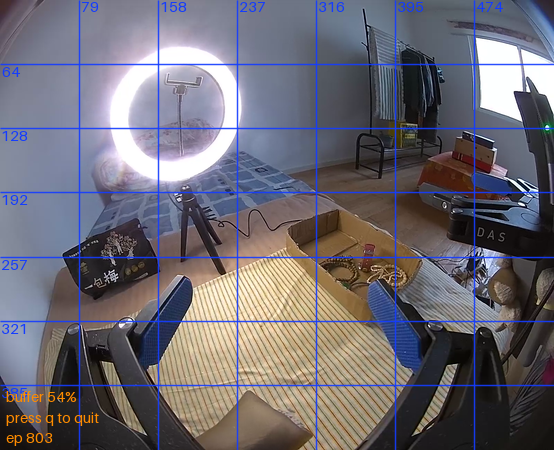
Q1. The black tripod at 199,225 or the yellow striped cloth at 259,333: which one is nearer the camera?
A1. yellow striped cloth

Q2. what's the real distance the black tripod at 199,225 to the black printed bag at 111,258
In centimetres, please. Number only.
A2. 23.4

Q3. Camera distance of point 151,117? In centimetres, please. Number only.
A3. 116.3

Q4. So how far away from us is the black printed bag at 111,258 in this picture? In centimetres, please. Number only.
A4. 37.1

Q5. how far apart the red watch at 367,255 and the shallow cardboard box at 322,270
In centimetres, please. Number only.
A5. 10.4

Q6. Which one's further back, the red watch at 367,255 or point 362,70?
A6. point 362,70

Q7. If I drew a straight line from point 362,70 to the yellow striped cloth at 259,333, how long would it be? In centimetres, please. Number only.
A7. 249.2

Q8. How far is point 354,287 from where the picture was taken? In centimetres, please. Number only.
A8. 37.4

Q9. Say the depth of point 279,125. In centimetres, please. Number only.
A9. 173.6

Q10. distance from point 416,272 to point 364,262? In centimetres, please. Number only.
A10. 10.6

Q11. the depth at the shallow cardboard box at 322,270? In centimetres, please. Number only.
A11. 35.3

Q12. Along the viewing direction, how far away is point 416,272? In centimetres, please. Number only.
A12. 32.4

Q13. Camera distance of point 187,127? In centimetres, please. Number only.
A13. 100.3

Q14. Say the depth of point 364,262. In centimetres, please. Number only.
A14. 38.4

